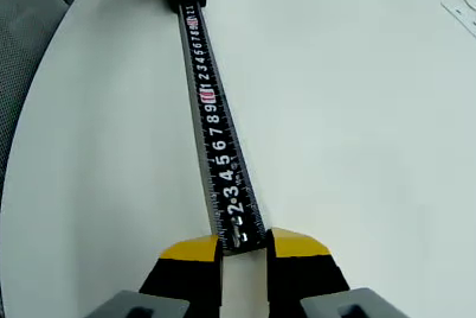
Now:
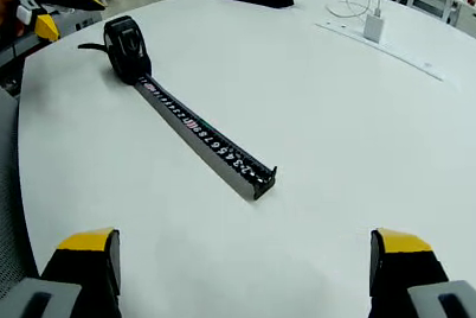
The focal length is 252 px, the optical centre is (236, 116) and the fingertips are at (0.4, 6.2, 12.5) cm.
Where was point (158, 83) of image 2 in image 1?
[204, 19]
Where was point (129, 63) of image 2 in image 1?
out of view
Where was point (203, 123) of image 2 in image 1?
[221, 98]
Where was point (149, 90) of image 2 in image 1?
[188, 27]
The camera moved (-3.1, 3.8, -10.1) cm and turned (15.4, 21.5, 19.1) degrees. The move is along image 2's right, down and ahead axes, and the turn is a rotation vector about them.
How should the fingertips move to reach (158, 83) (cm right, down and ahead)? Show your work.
Match in image 1: (204, 19)
Lens distortion: small
Without the rotation = (204, 19) rotated by (-15.4, -21.5, -19.1) degrees = (82, 116)
Disparity in x = 82 − 158 = -76 px
Pixels from centre = 82 − 236 = -154 px
Depth = (focal length × move right − pixels from centre × move ahead) ÷ disparity = (252 × (-3.1) − (-154) × (-10.1)) ÷ (-76) = (-781.2 − 1555.4) ÷ (-76) = -2336.6 ÷ (-76) = 30.7 cm
Right of the camera ≈ -10.0 cm
Down from the camera ≈ -4.2 cm
Offset = (right, down, depth) − fingertips = (-10.0, -4.2, 30.7) − (0.4, 6.2, 12.5) = (-10.4, -10.4, 18.2) cm
Between the fingers? no
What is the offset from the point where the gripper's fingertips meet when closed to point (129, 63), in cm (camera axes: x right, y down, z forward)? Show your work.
Match in image 1: out of view, so can't triangulate
Estimated depth ≈ 30.8 cm
Right of the camera ≈ -14.2 cm
Down from the camera ≈ -7.0 cm
Offset = (right, down, depth) − fingertips = (-14.2, -7.0, 30.8) − (0.4, 6.2, 12.5) = (-14.6, -13.2, 18.3) cm
Between the fingers? no
